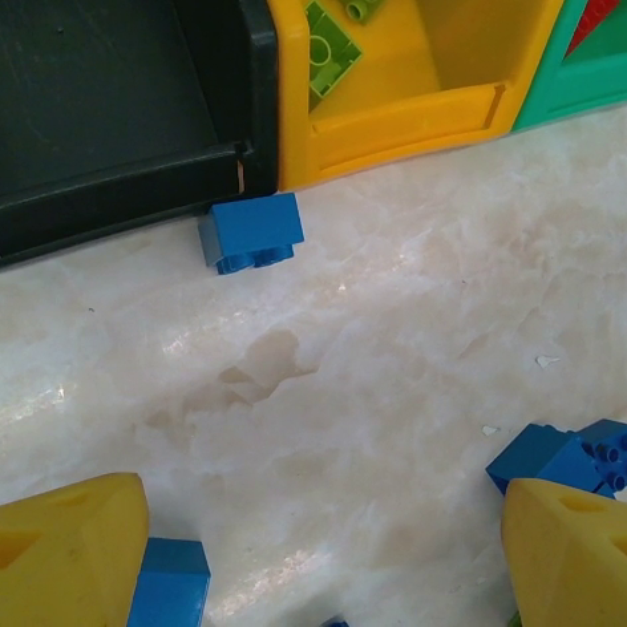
In what sideways direction, relative to this photo, does the orange-yellow container at [409, 109] have to be moved to line up with the gripper?
(A) right (B) left
B

Moving the black container at [92, 122] horizontally to reach the blue lego at [249, 235]: right or left?
(A) left (B) right
B

Down or up: in the picture, where is the black container at [92, 122] compared with the blue lego at [249, 235]?
(A) down (B) up
B

Does pushing the gripper 0.1 metres ahead make its fingertips overshoot the orange-yellow container at [409, 109]?
(A) No (B) Yes
A

Is advancing the gripper 0.2 metres enough to take its fingertips past the black container at [92, 122]?
(A) Yes (B) No
A

Picture-wise, does getting the blue lego at [249, 235] to the orange-yellow container at [409, 109] require moving it down or up?
(A) up (B) down
A

